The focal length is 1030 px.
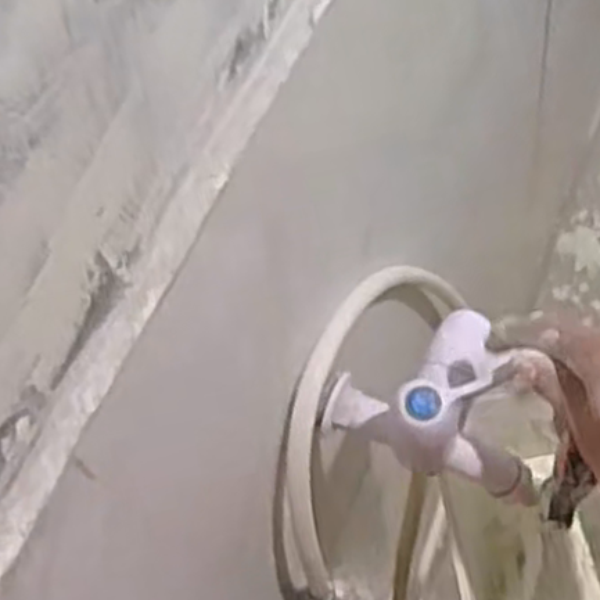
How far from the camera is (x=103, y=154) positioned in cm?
35.1

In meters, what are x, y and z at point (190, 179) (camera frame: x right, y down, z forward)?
(-0.042, -0.047, 0.409)

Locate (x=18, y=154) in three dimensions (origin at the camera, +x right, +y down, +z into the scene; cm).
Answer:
(-8.1, -4.3, 31.0)

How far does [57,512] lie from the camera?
0.375m

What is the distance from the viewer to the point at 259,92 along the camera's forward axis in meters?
0.430

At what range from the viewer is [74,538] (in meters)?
0.393

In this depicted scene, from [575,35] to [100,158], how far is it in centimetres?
127.6

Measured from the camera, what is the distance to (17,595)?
367 millimetres

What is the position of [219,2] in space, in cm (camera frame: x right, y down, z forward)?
(-3.0, -11.2, 38.9)

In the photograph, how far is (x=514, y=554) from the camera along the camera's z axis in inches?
25.47

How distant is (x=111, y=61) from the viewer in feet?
1.106

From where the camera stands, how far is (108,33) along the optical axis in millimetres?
331

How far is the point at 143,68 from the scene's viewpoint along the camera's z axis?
0.356 m

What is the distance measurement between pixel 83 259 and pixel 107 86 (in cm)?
6.0
